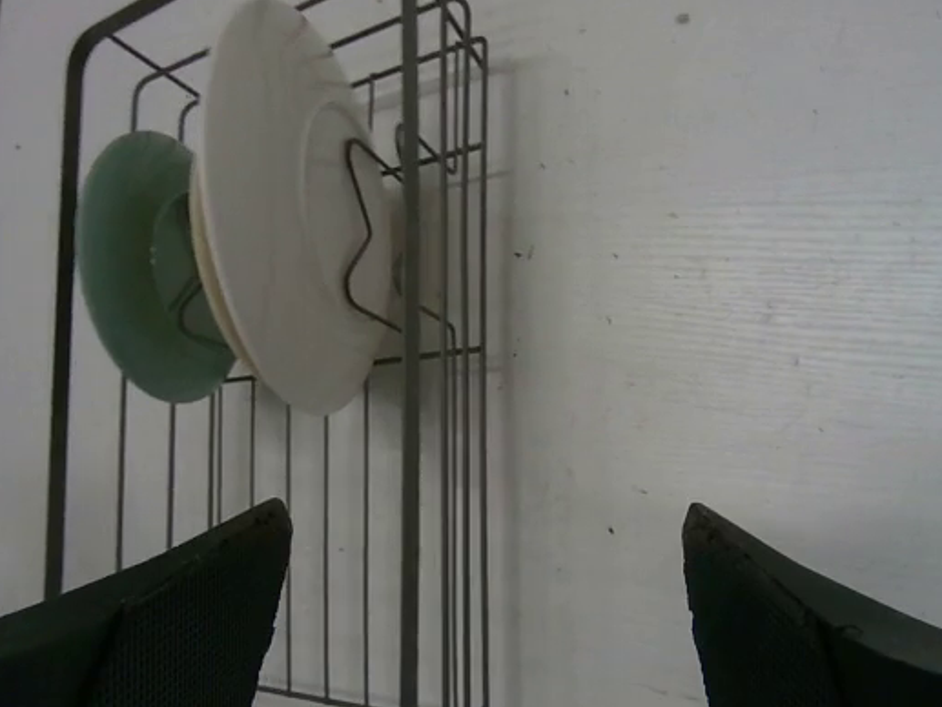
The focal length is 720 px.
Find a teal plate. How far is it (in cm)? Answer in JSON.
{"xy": [146, 303], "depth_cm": 36.9}
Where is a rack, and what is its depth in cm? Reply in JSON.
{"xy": [232, 438], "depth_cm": 48.9}
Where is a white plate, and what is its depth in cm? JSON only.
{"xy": [281, 210], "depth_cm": 28.1}
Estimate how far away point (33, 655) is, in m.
0.072
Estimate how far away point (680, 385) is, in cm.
33.5
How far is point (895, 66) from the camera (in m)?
0.296
